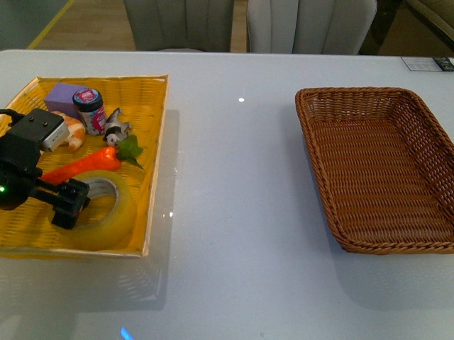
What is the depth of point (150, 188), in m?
0.408
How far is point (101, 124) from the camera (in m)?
0.541
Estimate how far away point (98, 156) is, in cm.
47.6
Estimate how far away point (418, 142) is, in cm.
52.7
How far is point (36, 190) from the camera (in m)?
0.330
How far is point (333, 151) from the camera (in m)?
0.527
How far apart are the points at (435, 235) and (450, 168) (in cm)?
12.3
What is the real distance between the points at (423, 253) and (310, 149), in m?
0.209
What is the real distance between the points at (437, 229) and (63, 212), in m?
0.536
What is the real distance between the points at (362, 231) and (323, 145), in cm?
18.3
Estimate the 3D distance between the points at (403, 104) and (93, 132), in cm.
63.4
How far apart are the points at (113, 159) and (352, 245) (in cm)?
39.6
